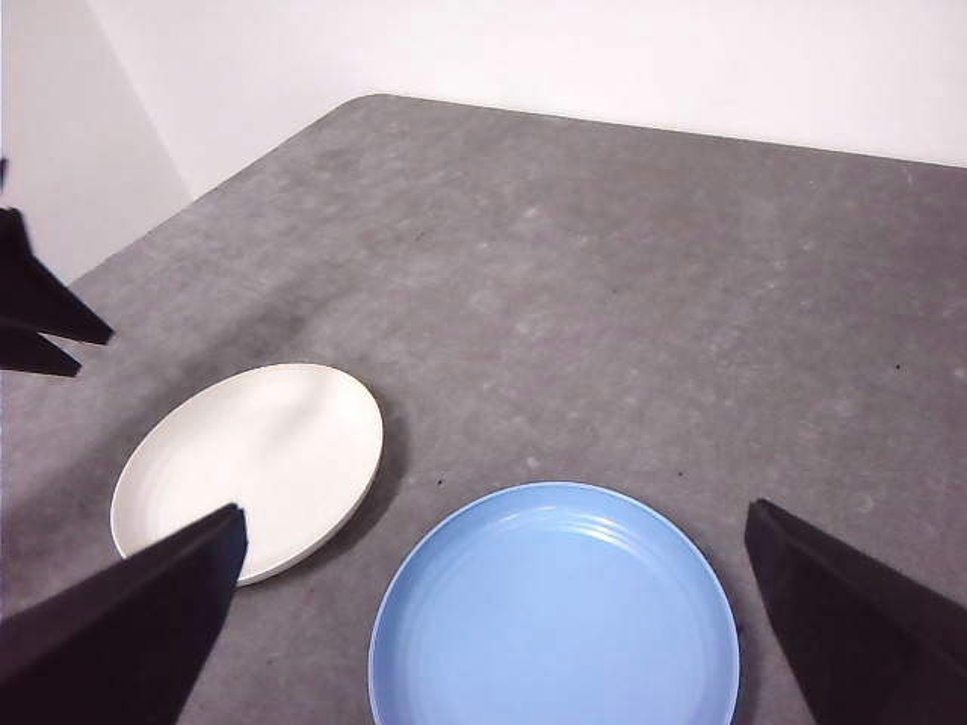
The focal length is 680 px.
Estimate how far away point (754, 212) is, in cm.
65.3
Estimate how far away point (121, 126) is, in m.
1.32
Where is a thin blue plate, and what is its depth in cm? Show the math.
Location: (555, 604)
Edge pixels: (383, 603), (727, 603)
Apparent span = 727 - 383 = 344 px
Real span ≈ 19.3 cm
Distance = focal length * real span / apparent span = 680 * 19.3 / 344 = 38.2 cm
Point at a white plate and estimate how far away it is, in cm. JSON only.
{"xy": [280, 441], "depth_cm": 53.0}
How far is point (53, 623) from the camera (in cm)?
8.2
